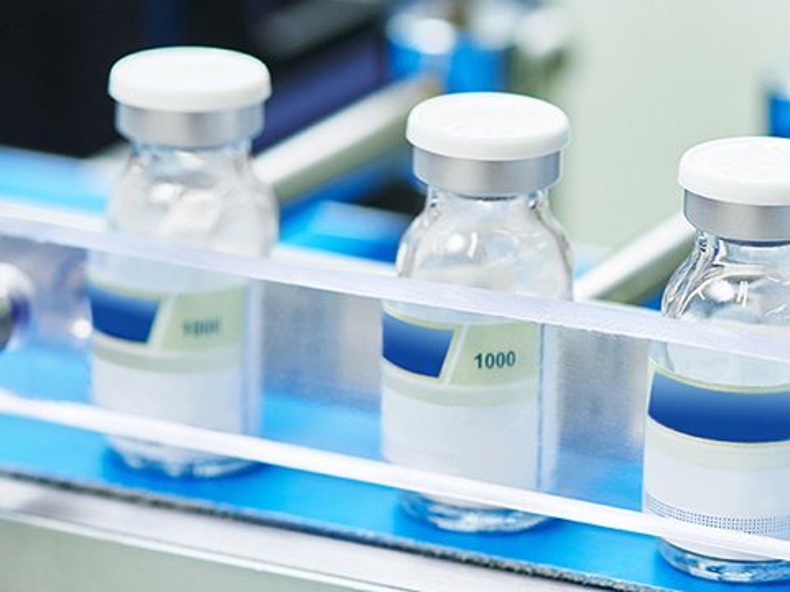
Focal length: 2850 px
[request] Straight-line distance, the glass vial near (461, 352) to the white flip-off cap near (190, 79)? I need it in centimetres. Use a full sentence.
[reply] The segment joining the glass vial near (461, 352) and the white flip-off cap near (190, 79) has a length of 5.5 centimetres.
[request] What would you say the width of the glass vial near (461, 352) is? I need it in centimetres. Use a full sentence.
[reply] The glass vial near (461, 352) is approximately 2.3 centimetres in width.
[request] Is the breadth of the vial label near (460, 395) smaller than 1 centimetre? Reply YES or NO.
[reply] NO
